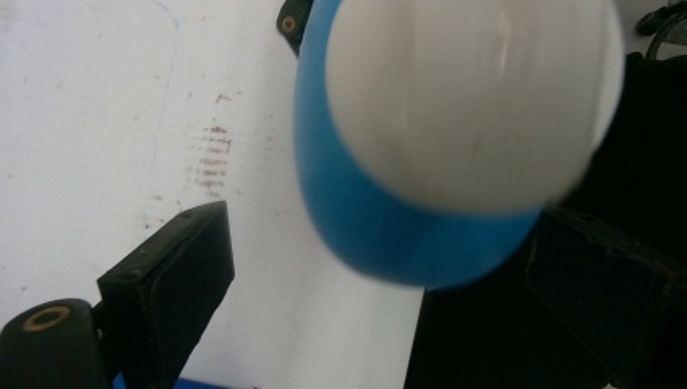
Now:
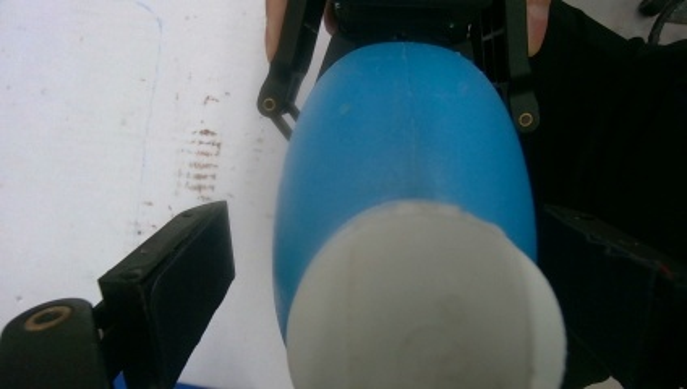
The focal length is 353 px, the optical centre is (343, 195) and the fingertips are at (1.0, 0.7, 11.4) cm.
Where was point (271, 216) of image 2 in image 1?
[280, 212]
